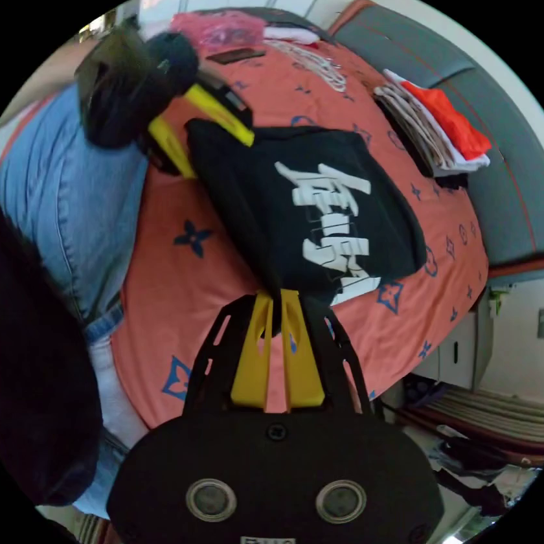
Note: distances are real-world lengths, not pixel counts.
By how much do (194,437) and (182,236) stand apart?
0.262 m

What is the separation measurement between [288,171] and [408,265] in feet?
0.994

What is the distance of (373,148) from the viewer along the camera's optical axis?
1.340ft

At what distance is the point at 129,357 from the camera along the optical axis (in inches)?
8.29

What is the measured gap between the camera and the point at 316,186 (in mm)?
289

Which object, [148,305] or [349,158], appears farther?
[349,158]

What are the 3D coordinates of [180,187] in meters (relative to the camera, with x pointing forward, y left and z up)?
(0.261, 0.148, 0.140)

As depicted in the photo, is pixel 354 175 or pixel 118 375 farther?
pixel 354 175

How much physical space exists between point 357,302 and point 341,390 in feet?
0.911

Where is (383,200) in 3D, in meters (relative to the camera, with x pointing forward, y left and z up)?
(0.325, -0.229, 0.154)

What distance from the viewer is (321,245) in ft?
0.924

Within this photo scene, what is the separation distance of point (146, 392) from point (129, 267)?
198mm

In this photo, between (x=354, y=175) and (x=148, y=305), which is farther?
(x=354, y=175)

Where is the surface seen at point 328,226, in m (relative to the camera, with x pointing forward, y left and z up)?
(0.287, -0.092, 0.076)

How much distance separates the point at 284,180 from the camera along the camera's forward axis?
27.6cm

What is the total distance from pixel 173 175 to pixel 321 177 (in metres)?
0.252

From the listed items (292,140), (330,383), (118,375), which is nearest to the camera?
(330,383)

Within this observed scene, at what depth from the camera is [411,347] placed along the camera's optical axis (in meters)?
0.323

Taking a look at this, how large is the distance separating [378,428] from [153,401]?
0.321 meters

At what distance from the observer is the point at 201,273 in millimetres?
249

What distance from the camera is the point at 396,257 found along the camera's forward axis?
1.026 feet

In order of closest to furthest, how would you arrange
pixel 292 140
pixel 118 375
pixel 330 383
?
pixel 330 383 → pixel 118 375 → pixel 292 140

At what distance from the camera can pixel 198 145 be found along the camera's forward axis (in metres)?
0.238
